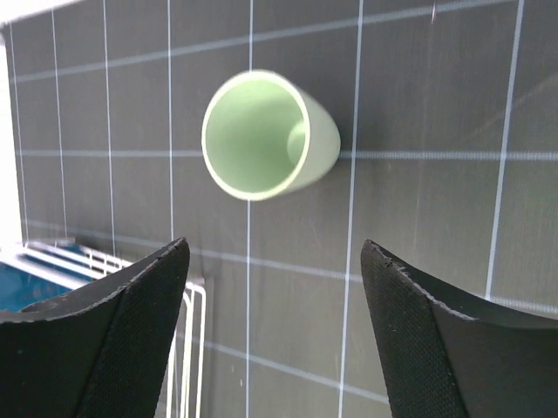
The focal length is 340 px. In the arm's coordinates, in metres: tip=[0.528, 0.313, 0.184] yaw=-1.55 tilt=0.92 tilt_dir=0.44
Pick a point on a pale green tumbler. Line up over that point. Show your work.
Pale green tumbler: at (270, 139)
Spot straight below the gripper: (365, 219)
Gap right in the image: about -0.073 m
Gap up in the image: about 0.068 m
Image right, in the arm's axes = (cos(yaw), sin(yaw)) = (cos(-1.55), sin(-1.55)) = (0.021, -1.000)
Image up, in the arm's axes = (-sin(yaw), cos(yaw)) = (1.000, 0.021)
Move = gap right * image right + gap up * image up = -0.073 * (0.021, -1.000) + 0.068 * (1.000, 0.021) = (0.066, 0.074) m
Target = tip + move = (0.528, 0.313) + (0.066, 0.074) = (0.594, 0.387) m
Distance to move = sqrt(0.066^2 + 0.074^2) = 0.099 m
Lined up to begin with (within 0.02 m)? 0.099 >= 0.02, so no
